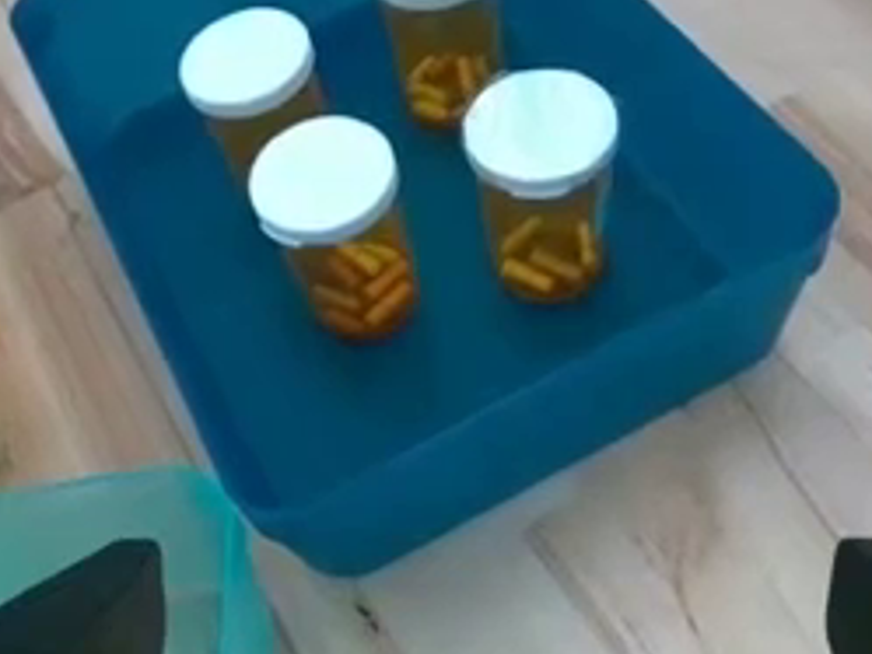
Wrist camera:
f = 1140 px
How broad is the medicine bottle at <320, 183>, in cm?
~3.7 centimeters
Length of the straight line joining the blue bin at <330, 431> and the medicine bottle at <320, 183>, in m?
~0.083 meters
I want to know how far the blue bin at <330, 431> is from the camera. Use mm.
~378 millimeters
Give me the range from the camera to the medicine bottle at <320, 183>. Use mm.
~343 millimeters
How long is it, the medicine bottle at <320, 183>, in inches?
~2.9 inches
